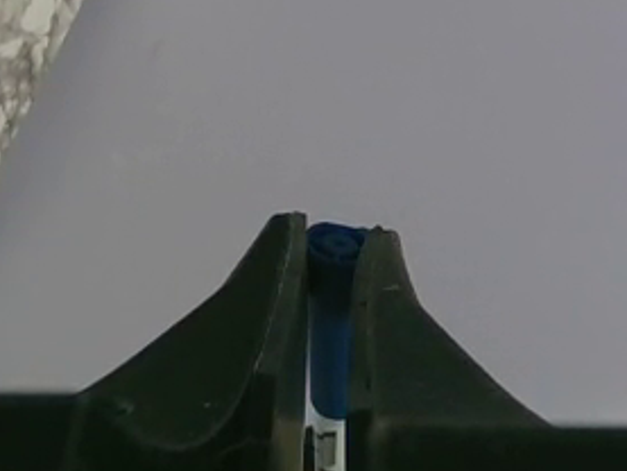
Query: Tell me which of the point at (69, 216) and the point at (582, 329) sits nearer to the lens. Use a full sentence.
Result: Weighing the point at (69, 216) against the point at (582, 329) for camera distance, the nearer is the point at (582, 329).
Query: Tell me which of the point at (179, 363) and the point at (492, 322) sits nearer to the lens. Use a full sentence.
Result: Weighing the point at (179, 363) against the point at (492, 322) for camera distance, the nearer is the point at (179, 363).
Query: How far apart, point to point, are the point at (69, 216) and the point at (451, 1), in millimetres? Use a full sentence.
Result: The straight-line distance between the point at (69, 216) and the point at (451, 1) is 406 mm.
Query: How far does the point at (5, 93) sit from the point at (492, 322), in millimetres? Use a full sentence.
Result: The estimated distance from the point at (5, 93) to the point at (492, 322) is 459 mm.
Query: What depth would a depth sensor at the camera report for the point at (619, 241), in millimetres? Use a full sentence.
Result: The camera is separated from the point at (619, 241) by 804 mm.
Query: Measure the point at (619, 241) to the point at (582, 329), straight line. Answer in millimetres. Use a full sentence.
Result: Between the point at (619, 241) and the point at (582, 329), the distance is 752 mm.
Query: please estimate depth for the point at (5, 93)
Answer in millimetres. Use a full sentence.
Result: Looking through the camera, the point at (5, 93) is about 729 mm away.
